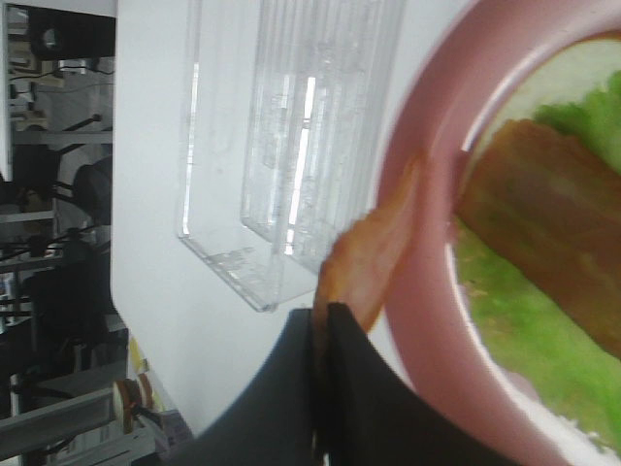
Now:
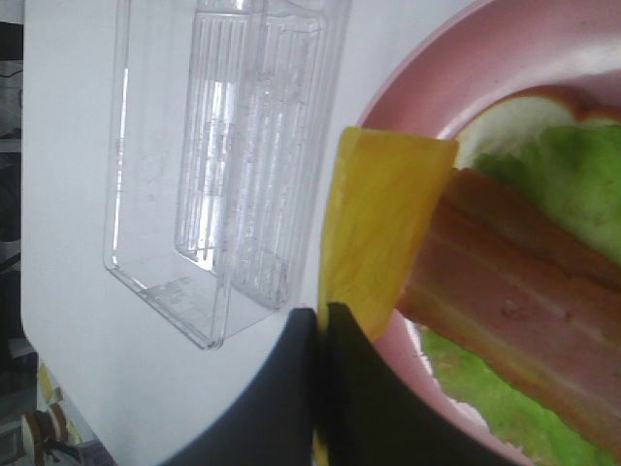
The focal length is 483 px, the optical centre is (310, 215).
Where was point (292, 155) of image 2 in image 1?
[350, 124]
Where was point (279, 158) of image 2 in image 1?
[338, 128]
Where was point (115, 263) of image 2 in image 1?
[186, 232]
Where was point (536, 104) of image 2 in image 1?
[603, 48]
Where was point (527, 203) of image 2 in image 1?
[588, 155]
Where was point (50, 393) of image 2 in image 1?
[139, 364]
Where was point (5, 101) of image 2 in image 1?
[107, 97]
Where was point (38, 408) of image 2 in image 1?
[128, 376]
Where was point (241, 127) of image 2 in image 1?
[302, 99]
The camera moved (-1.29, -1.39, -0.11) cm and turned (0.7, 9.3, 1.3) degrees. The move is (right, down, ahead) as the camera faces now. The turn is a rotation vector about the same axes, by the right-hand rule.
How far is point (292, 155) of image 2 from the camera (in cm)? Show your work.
Same point in image 1: (350, 124)
Lens distortion: small
Without the rotation = (350, 124) rotated by (-0.7, -9.3, -1.3) degrees = (269, 130)
Parallax in y = 130 − 155 = -25 px
Pixels from centre = 130 − 215 = -85 px
Depth = (focal length × move down − pixels from centre × move ahead) ÷ parallax = (483 × (-1.39) − (-85) × (-0.11)) ÷ (-25) = (-671.37 − 9.35) ÷ (-25) = -680.72 ÷ (-25) = 27.2 cm
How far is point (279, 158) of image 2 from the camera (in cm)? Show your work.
Same point in image 1: (338, 128)
Lens distortion: small
Without the rotation = (338, 128) rotated by (-0.7, -9.3, -1.3) degrees = (257, 134)
Parallax in y = 134 − 158 = -24 px
Pixels from centre = 134 − 215 = -81 px
Depth = (focal length × move down − pixels from centre × move ahead) ÷ parallax = (483 × (-1.39) − (-81) × (-0.11)) ÷ (-24) = (-671.37 − 8.91) ÷ (-24) = -680.28 ÷ (-24) = 28.3 cm
